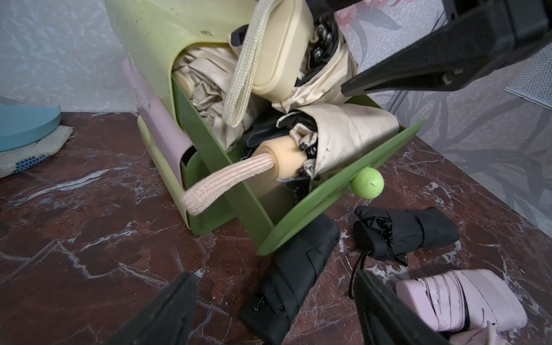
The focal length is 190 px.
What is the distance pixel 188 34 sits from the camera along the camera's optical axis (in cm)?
12.8

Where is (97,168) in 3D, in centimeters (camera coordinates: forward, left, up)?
(30.6, 28.1, 0.5)

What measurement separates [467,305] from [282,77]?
34.8 centimetres

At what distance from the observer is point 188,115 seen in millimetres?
133

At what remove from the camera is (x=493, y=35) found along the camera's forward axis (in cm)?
8.4

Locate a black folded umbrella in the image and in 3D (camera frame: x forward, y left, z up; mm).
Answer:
(298,269), at (219, -27, -103)

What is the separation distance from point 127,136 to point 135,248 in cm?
22.7

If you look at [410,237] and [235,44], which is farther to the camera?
[410,237]

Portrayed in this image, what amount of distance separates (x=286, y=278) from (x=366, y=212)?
6.68 inches

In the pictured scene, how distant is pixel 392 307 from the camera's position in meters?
0.07

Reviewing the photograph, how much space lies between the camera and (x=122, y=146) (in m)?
0.35

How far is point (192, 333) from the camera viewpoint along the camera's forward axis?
0.20m

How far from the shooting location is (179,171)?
0.565ft

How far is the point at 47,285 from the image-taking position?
0.650 feet

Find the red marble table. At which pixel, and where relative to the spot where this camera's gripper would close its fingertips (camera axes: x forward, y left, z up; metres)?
(89, 239), offset (0.140, 0.227, -0.027)

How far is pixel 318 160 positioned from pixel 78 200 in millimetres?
334

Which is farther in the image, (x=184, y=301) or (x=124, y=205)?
(x=124, y=205)

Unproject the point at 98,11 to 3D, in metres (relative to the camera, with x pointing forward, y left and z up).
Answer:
(0.336, 0.308, 0.262)

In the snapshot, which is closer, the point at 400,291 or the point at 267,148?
the point at 267,148
